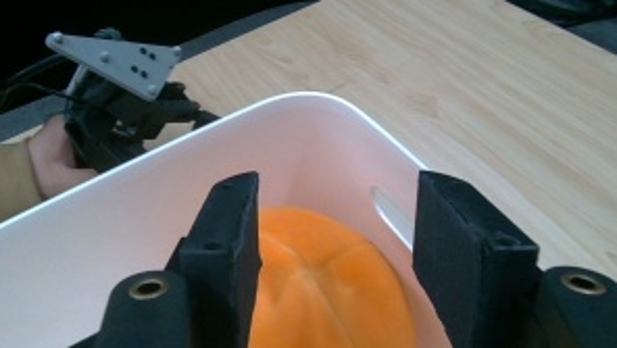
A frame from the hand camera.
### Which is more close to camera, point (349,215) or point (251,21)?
Point (349,215).

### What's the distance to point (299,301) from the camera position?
6.3 inches from the camera.

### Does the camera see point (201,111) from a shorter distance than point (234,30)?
yes

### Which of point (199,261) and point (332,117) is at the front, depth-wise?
That would be point (199,261).

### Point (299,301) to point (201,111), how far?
Looks like 10.9 inches.

